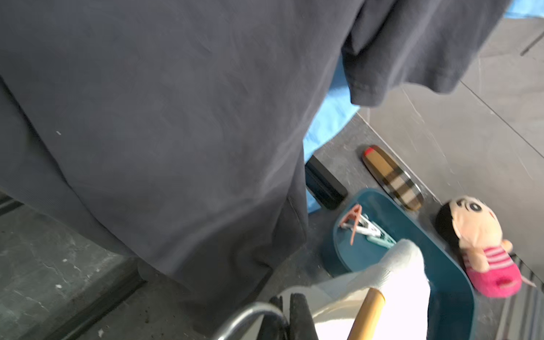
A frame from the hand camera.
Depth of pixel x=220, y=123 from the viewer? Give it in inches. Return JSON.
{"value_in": 8.6}
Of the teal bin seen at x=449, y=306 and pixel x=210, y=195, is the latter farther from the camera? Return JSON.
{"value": false}
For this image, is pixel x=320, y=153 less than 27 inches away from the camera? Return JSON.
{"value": true}
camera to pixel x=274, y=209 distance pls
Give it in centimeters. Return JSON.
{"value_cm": 33.0}
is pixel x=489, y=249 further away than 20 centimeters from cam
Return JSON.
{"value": true}
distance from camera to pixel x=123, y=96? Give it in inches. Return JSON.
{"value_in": 6.6}
